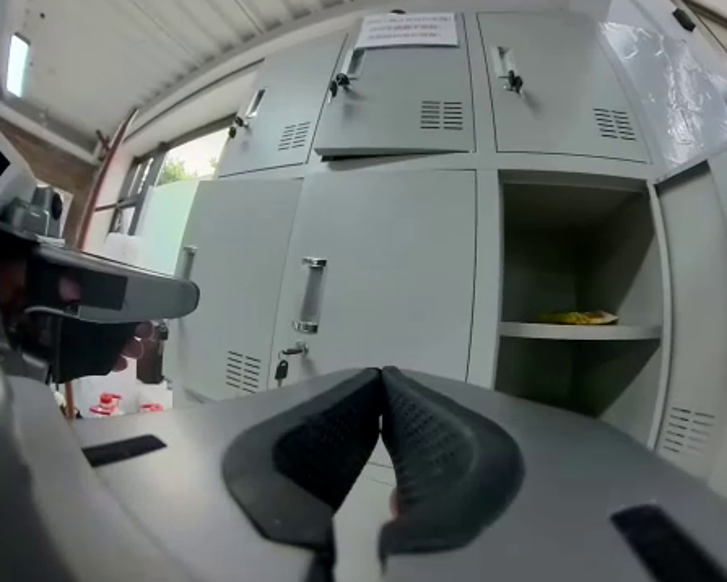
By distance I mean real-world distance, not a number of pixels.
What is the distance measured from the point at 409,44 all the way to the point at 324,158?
30.3 centimetres

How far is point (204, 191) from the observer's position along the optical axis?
44.8cm

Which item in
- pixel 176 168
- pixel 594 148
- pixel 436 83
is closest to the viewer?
pixel 594 148

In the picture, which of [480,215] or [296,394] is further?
[480,215]

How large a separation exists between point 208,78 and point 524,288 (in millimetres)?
2645

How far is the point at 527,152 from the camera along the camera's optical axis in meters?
0.272

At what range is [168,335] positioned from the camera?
1.413 ft

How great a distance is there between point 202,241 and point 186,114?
8.443 ft

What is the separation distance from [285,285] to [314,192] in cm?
16.0

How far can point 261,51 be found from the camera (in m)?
1.193

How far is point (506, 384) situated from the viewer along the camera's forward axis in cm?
60.2

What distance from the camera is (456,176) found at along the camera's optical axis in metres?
0.307

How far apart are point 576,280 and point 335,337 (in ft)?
2.165

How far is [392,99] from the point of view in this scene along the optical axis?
336mm

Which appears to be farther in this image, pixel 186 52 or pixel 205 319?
pixel 186 52

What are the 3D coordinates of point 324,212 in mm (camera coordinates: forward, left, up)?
(372, 63, 123)

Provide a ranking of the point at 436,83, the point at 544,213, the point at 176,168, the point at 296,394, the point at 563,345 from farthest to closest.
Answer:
the point at 176,168, the point at 563,345, the point at 544,213, the point at 436,83, the point at 296,394

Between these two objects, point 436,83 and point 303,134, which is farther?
point 303,134

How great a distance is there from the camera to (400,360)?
31.3cm

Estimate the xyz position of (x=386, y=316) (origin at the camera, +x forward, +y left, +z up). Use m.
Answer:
(0.324, -0.030, -0.033)

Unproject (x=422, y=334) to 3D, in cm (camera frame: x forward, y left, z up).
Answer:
(30.7, -7.3, -5.5)

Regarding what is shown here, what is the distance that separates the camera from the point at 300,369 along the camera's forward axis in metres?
0.357

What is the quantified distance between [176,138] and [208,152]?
0.869m
